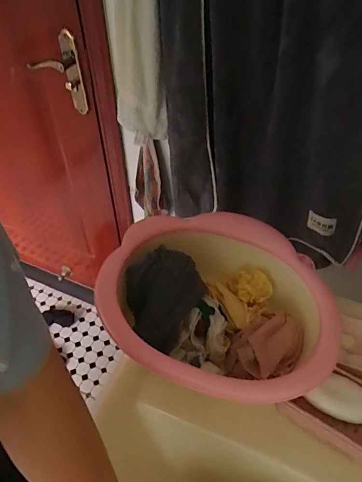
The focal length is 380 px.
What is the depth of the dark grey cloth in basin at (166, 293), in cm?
52.3
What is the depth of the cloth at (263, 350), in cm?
51.3
